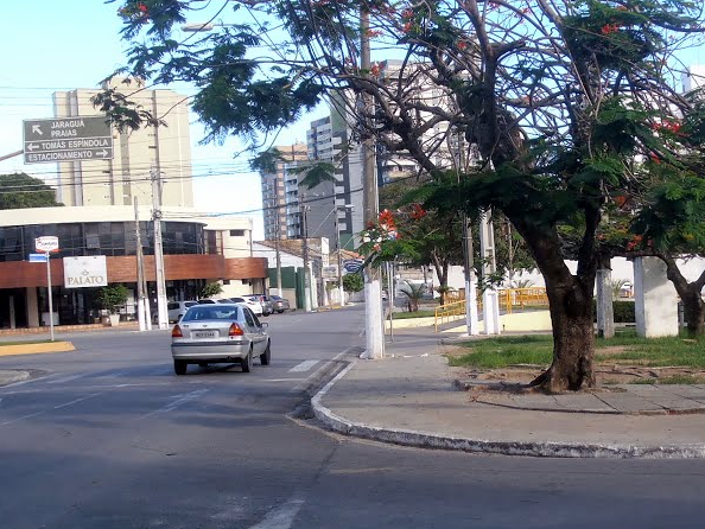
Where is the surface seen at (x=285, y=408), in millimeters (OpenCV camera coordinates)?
(-1116, 2424, 16441)

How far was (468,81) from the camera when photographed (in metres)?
14.0

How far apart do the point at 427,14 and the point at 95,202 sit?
2364 inches

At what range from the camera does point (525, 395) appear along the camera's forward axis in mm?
15101

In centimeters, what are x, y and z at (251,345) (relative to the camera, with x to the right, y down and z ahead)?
(-243, 197, 2375)

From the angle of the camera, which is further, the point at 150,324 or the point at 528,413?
the point at 150,324

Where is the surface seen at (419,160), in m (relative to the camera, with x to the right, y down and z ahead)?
(1.00, -1.54, 14.51)

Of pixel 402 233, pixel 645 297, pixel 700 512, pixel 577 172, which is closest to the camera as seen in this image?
pixel 700 512

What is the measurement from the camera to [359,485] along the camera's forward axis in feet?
31.2

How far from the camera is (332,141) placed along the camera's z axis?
89.0ft

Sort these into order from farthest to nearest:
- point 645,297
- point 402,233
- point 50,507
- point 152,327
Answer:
1. point 152,327
2. point 645,297
3. point 402,233
4. point 50,507

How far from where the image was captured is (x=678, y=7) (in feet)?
40.8

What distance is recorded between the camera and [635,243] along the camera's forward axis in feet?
46.6

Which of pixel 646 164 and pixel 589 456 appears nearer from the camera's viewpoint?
pixel 589 456

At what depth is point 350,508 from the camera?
8.46 m

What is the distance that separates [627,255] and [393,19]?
4999 mm

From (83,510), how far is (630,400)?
8213mm

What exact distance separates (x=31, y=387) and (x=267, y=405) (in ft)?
27.1

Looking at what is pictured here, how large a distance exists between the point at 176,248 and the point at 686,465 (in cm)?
5938

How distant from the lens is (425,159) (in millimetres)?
14589

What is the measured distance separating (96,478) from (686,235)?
7.60m

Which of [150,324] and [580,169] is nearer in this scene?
[580,169]

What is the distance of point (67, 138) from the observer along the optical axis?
2642 centimetres
